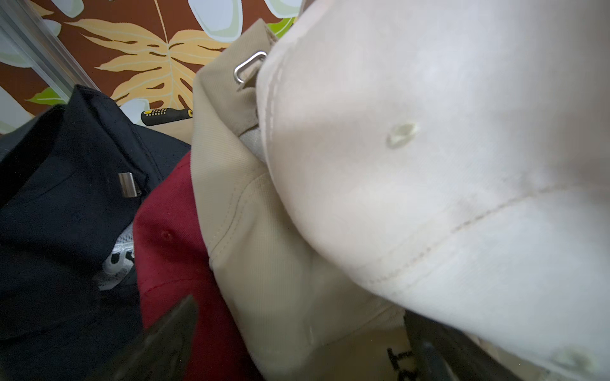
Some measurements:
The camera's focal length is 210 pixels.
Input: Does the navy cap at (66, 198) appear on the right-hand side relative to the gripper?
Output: no
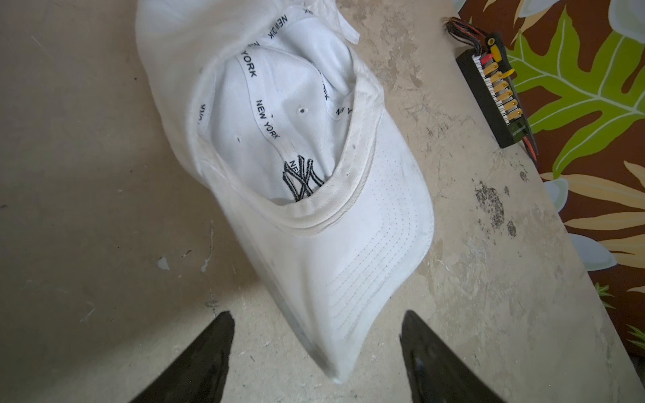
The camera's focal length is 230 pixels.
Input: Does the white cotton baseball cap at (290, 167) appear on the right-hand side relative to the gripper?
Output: no
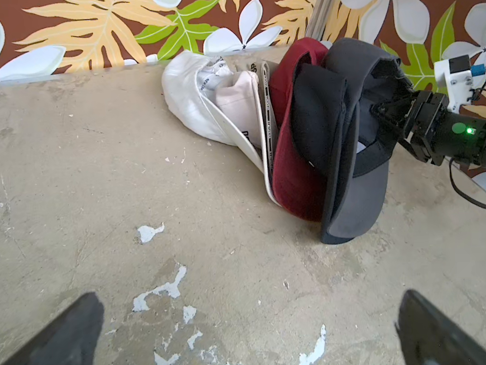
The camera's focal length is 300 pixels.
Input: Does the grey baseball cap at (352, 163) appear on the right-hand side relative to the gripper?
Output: yes
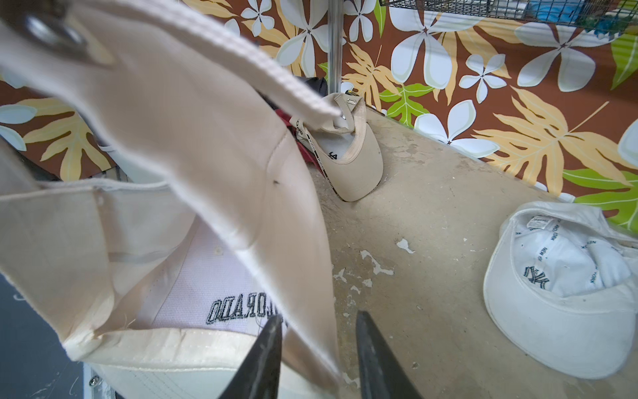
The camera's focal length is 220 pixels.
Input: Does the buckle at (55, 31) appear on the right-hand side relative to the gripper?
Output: no
